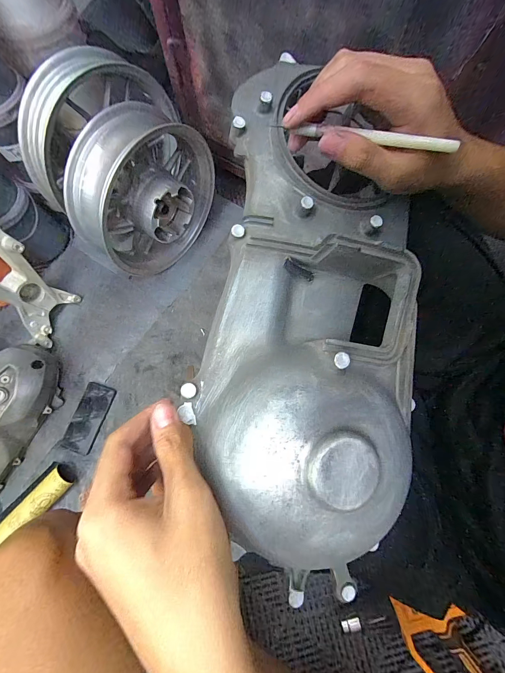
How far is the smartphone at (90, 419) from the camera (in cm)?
72.4
